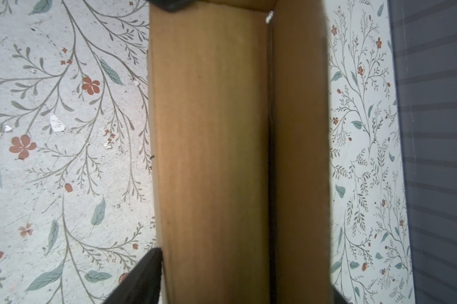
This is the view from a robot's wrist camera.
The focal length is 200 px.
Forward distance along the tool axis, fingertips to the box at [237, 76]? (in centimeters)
2.2 cm
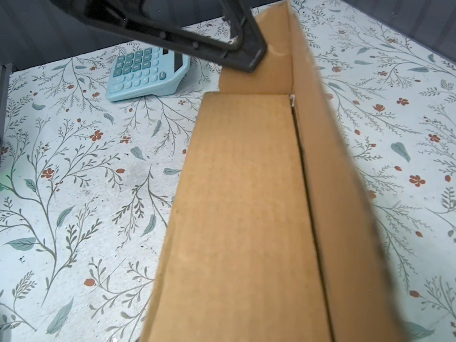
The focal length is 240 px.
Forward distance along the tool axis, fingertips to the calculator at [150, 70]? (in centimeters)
38.0 cm
